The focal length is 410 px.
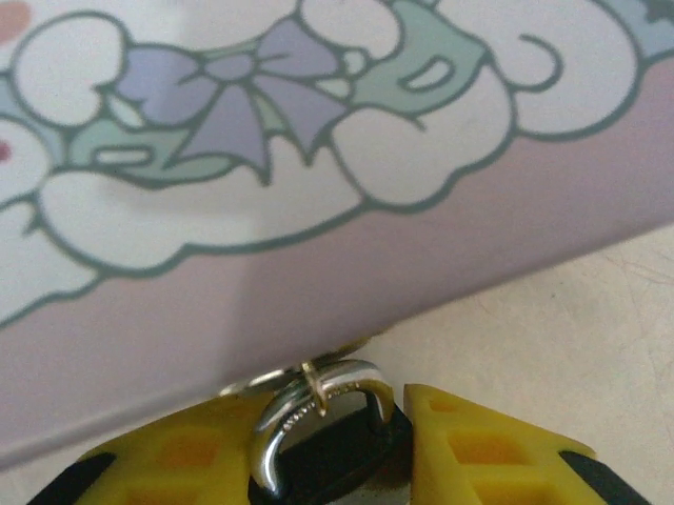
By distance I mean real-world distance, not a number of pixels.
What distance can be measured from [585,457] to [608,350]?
0.06m

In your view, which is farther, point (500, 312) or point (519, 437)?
point (500, 312)

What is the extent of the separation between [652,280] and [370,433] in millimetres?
94

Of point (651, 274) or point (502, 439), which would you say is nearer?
point (502, 439)

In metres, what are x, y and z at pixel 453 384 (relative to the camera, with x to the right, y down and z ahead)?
(0.031, 0.033, 0.104)

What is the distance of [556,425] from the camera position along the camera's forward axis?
103 millimetres

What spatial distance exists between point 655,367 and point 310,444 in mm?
95

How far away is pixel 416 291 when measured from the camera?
0.05 m

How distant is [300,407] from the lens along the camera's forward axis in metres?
0.07

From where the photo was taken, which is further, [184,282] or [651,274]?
[651,274]

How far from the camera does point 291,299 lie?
0.05 m

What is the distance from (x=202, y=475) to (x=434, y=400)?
1.78 inches

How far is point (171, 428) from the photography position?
0.07m

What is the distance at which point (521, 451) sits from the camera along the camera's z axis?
0.212 feet

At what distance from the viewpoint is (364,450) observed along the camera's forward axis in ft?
0.26

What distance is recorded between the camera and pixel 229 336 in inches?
1.79

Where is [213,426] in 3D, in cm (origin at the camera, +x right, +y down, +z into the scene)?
(-2.1, 3.0, 7.2)

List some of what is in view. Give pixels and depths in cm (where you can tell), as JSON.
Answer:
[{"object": "cartoon-printed tin", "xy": [316, 210]}, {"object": "padlock", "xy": [326, 455], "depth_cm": 7.7}]
